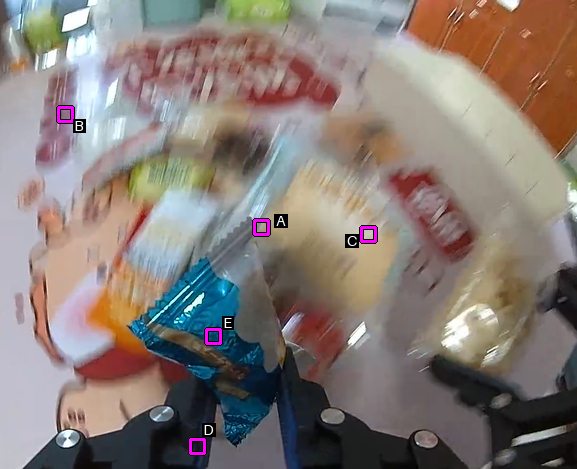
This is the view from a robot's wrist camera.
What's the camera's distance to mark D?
2.4 inches
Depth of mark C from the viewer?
9.3 inches
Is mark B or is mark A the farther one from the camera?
mark B
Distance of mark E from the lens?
3.0 inches
